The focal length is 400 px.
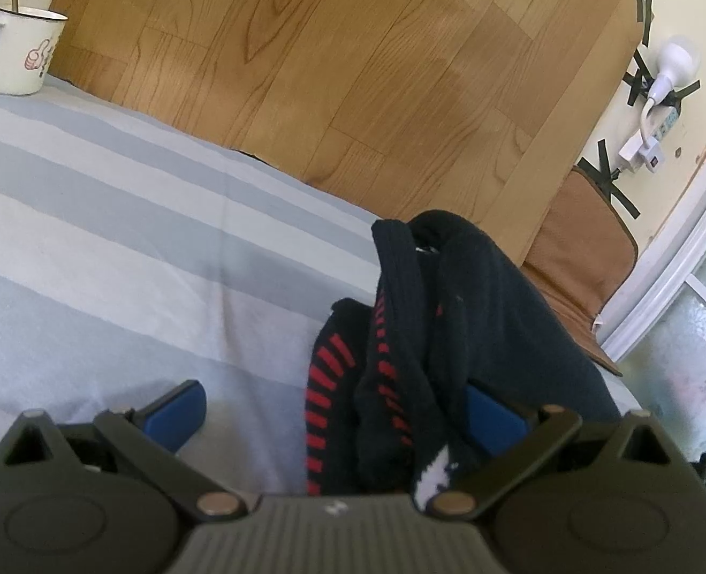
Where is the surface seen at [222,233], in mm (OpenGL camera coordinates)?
(-87, 36, -259)

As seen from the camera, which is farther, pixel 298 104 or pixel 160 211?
pixel 298 104

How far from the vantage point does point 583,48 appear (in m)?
0.431

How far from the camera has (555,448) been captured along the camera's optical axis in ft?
0.245

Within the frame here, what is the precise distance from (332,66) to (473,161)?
230mm

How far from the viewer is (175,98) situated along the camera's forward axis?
1.283 ft

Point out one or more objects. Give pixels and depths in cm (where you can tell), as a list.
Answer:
- dark navy garment (496,308)
- brown cushion (583,255): 63.1 cm
- white mug (17,52)
- striped blue-grey sheet (57,223): 17.0 cm
- wood-pattern board (326,57): 40.4 cm

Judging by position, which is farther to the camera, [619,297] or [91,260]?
[619,297]

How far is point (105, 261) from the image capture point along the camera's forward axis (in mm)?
174

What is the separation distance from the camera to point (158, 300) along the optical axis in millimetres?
178

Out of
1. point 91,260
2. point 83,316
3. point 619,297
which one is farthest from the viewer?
point 619,297

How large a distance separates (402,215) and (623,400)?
1.450ft

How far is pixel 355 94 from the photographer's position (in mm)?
438

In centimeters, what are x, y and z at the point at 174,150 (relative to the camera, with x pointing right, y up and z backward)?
(-16.6, 12.8, -33.5)

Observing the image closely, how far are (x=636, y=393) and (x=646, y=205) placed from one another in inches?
14.55

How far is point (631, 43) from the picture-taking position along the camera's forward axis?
42.8 cm

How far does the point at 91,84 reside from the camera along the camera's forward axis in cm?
35.1

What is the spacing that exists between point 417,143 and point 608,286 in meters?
0.519
